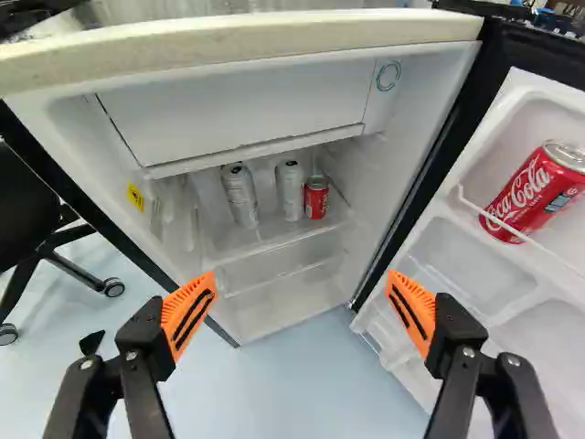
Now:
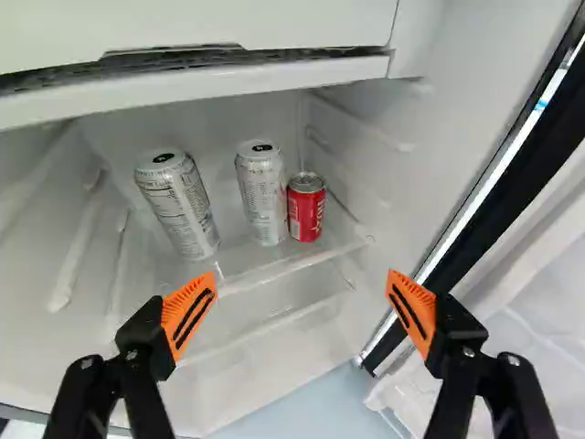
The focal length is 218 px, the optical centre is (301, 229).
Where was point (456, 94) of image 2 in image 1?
[397, 146]
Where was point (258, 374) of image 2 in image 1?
[277, 309]
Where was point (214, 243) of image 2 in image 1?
[257, 219]
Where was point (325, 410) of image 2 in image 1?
[323, 333]
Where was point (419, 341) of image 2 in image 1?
on the gripper
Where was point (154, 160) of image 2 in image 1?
[232, 171]
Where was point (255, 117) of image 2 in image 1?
hidden
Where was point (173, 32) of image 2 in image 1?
[264, 134]
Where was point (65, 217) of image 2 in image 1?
[180, 202]
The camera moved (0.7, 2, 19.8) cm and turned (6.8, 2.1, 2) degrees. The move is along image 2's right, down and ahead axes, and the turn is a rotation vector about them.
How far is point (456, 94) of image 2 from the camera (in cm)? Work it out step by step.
Same point in image 1: (397, 146)
Lens distortion: small
Corrected for the turn = (397, 146) rotated by (-6.8, -2.1, -2) degrees = (382, 172)
Disparity in y = 172 - 94 = 78 px
Pixels from centre = 172 - 229 = -57 px
Depth = (focal length * move down - pixels from centre * move ahead) / disparity = (218 * 2 - (-57) * 19.8) / 78 = (436 - (-1128.6)) / 78 = 1564.6 / 78 = 20.1 cm
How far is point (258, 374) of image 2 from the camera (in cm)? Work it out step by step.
Same point in image 1: (277, 309)
Lens distortion: small
Corrected for the turn = (277, 309) rotated by (-6.8, -2.1, -2) degrees = (271, 341)
Disparity in y = 341 - 374 = -33 px
Pixels from centre = 341 - 229 = 112 px
Depth = (focal length * move down - pixels from centre * move ahead) / disparity = (218 * 2 - 112 * 19.8) / (-33) = (436 - 2217.6) / (-33) = -1781.6 / (-33) = 54.0 cm
